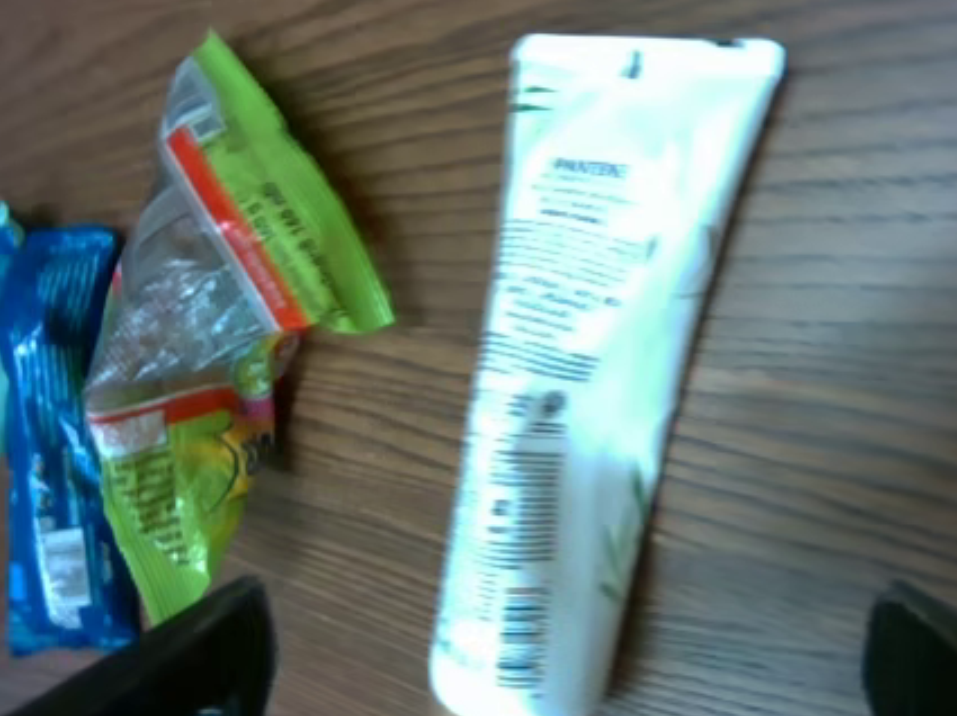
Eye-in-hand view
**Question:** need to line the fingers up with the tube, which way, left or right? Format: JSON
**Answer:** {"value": "right"}

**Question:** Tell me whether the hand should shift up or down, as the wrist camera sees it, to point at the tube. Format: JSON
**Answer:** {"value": "up"}

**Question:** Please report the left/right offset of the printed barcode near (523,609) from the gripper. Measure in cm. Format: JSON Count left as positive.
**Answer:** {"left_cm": 1.1}

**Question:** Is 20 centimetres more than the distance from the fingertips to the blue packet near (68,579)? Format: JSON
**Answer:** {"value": false}

